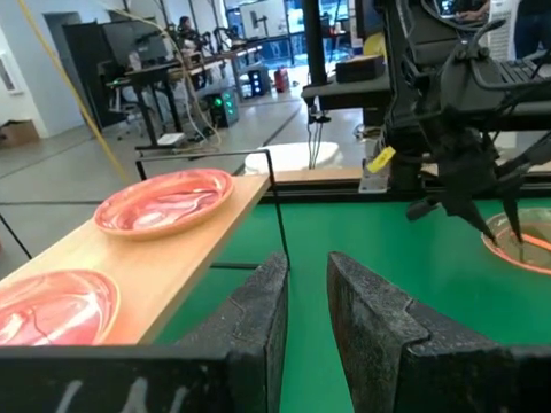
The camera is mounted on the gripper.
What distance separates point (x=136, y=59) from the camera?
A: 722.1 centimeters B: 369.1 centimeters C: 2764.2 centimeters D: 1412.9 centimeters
B: 369.1 centimeters
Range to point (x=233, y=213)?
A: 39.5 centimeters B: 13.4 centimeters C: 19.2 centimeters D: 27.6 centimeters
A: 39.5 centimeters
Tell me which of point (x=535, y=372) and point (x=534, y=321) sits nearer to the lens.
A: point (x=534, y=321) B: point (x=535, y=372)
B: point (x=535, y=372)
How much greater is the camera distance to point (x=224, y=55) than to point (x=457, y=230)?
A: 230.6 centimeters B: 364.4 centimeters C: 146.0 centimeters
B: 364.4 centimeters
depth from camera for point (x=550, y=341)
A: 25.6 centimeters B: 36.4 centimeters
B: 36.4 centimeters
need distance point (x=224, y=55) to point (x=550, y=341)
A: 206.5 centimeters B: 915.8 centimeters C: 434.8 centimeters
C: 434.8 centimeters
